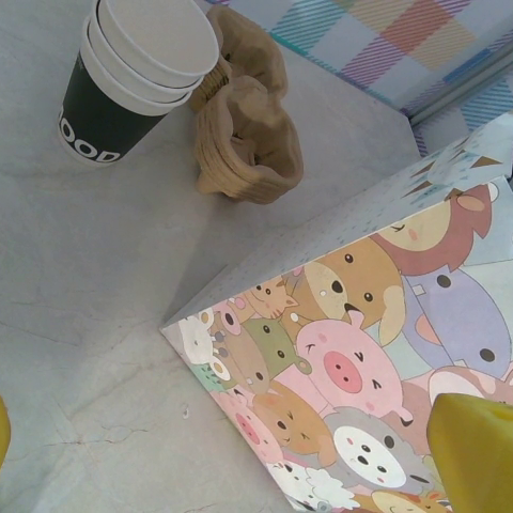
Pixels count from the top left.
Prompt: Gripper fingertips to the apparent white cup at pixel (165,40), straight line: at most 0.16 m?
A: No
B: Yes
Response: A

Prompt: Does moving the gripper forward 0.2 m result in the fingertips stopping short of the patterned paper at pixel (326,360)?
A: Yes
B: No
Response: B

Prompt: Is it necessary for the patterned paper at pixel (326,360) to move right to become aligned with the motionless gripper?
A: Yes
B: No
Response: B

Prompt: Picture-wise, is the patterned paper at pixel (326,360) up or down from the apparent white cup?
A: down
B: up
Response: A

